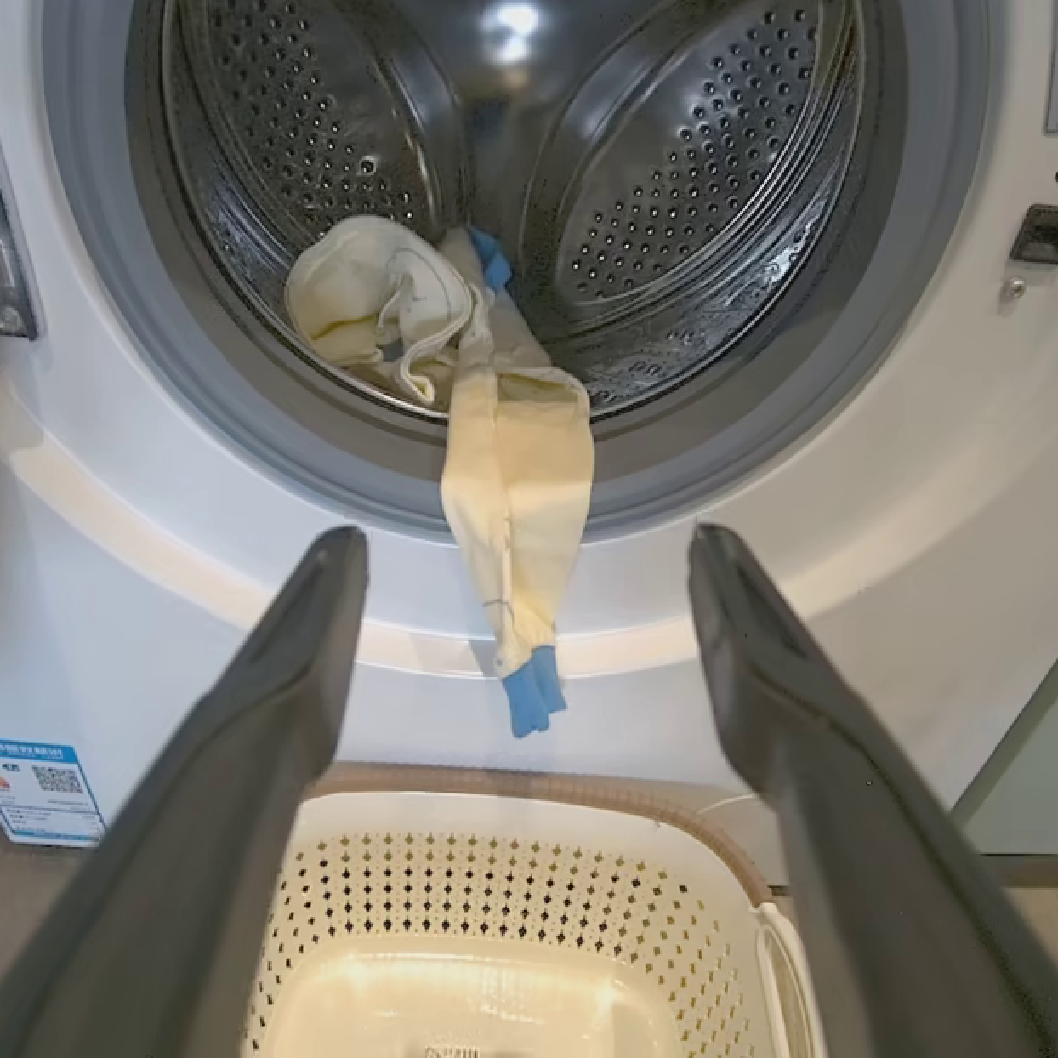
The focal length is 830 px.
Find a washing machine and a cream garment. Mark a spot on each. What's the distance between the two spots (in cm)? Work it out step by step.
Washing machine: pixel (893, 111), depth ≈ 29.6 cm
Cream garment: pixel (523, 439), depth ≈ 42.5 cm
Offset across the image ≈ 18.0 cm
Depth offset = 42.5 - 29.6 = 12.9 cm
Total distance = sqrt(offset across the image^2 + depth offset^2) = sqrt(18.0^2 + 12.9^2) = 22.1 cm
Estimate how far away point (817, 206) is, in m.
0.356
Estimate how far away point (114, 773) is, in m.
0.500
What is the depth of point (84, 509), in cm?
38.4
